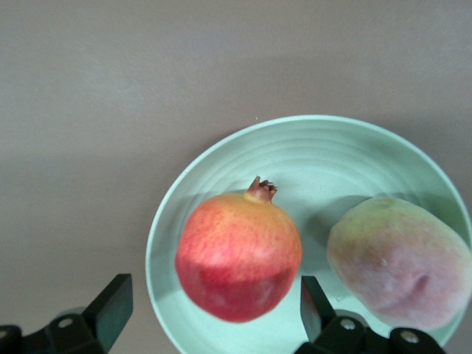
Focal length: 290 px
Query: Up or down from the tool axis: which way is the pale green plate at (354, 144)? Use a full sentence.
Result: For pointing at the pale green plate at (354, 144), the required vertical shift in the end effector's frame is up.
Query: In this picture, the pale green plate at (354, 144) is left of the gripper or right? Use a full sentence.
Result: Compared with the jaws, the pale green plate at (354, 144) is off to the right.
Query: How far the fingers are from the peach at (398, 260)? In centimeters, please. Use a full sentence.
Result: The gap between the jaw tips and the peach at (398, 260) is about 9.7 centimeters.
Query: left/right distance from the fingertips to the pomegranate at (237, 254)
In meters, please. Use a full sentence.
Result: Centering the tool tip on the pomegranate at (237, 254) calls for a sideways translation of 0.011 meters right.
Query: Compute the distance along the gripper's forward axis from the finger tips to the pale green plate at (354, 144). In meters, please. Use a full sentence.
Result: The along-axis distance from the fingertips to the pale green plate at (354, 144) works out to 0.034 meters.
